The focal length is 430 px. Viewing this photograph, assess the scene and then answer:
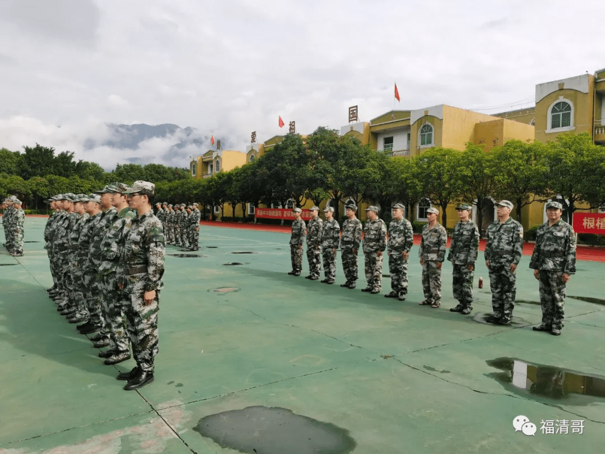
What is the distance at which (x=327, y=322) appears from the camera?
6.35 meters

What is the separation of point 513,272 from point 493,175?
17047 mm

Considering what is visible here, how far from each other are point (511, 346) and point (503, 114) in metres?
43.8

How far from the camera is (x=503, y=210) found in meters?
6.41

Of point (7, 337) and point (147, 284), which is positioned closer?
point (147, 284)

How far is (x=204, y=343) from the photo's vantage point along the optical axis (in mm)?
5285

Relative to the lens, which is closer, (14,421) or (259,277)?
(14,421)

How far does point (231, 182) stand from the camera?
42.9 meters

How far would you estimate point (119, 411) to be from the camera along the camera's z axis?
3.52 metres

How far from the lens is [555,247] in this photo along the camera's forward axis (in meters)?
5.95

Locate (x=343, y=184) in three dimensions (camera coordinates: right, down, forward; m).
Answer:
(2.76, -2.83, 29.06)

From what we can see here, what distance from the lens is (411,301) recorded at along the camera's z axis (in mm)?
7828

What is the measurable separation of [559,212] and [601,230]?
54.7 ft

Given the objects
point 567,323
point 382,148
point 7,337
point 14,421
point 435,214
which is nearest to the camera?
point 14,421

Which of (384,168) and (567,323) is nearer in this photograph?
(567,323)

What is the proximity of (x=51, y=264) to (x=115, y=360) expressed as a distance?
366 cm

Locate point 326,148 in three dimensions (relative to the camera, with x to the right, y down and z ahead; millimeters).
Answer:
(1654, -5429, 30156)

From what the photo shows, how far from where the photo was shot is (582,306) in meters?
7.68

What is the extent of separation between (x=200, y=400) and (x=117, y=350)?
1454 mm

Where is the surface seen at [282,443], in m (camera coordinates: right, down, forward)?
(-0.14, 1.55, 3.10)

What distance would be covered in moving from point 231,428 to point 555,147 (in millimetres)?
21789

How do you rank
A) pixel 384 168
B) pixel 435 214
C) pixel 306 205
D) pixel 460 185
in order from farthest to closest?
pixel 306 205 > pixel 384 168 > pixel 460 185 > pixel 435 214

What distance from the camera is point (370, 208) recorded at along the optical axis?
8672 millimetres
